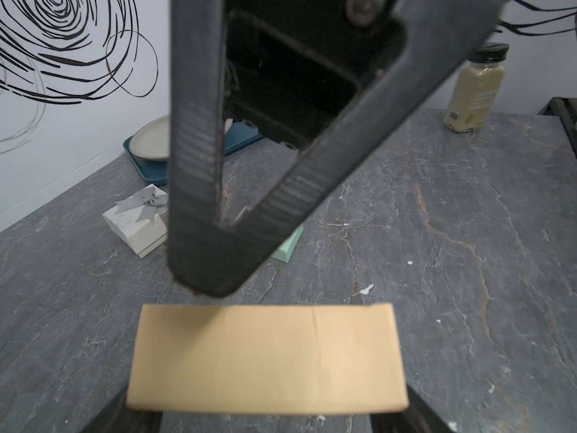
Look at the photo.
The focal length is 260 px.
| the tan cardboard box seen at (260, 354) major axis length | 3.1 in |
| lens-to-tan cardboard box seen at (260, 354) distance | 2.9 in |
